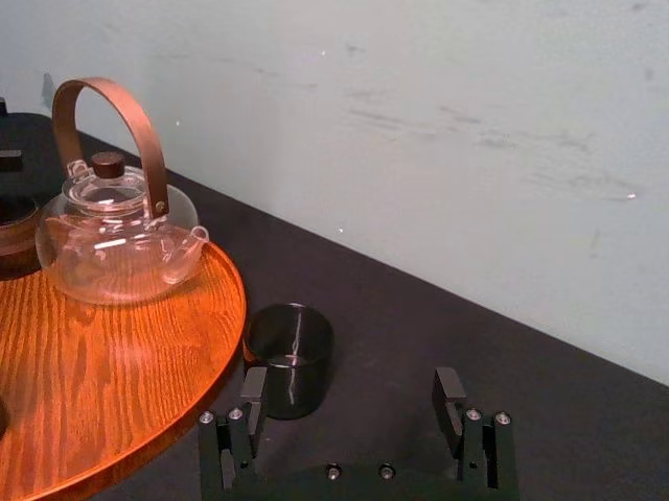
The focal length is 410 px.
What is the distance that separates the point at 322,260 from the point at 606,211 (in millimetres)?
286

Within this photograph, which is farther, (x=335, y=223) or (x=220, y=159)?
(x=220, y=159)

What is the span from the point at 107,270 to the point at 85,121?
54.0 cm

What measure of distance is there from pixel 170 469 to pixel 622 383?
382 millimetres

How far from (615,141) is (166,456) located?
0.411 meters

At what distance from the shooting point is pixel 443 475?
280 mm

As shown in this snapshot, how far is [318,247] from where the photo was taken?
1.660 feet

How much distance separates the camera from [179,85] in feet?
1.868

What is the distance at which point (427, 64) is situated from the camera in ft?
1.253

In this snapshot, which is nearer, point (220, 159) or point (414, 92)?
point (414, 92)

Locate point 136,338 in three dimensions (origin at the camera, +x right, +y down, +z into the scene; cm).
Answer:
(-17.1, 7.0, 35.0)

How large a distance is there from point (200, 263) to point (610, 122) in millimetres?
403

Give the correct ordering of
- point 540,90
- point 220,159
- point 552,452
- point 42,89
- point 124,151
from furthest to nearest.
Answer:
point 42,89 → point 124,151 → point 220,159 → point 540,90 → point 552,452

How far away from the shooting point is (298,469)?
27.4cm

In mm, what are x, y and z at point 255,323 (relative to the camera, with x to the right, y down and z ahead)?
(-61, 50, 311)

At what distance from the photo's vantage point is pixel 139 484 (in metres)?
0.255

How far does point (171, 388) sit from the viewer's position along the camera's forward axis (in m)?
0.313

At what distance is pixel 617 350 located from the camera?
0.395 m

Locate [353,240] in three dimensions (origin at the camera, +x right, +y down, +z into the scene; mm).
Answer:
(21, -20, 512)

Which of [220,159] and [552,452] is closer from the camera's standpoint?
[552,452]

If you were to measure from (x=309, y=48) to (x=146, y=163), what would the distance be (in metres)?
0.226

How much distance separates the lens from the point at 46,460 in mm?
257

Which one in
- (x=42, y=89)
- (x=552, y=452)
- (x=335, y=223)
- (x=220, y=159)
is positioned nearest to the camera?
(x=552, y=452)
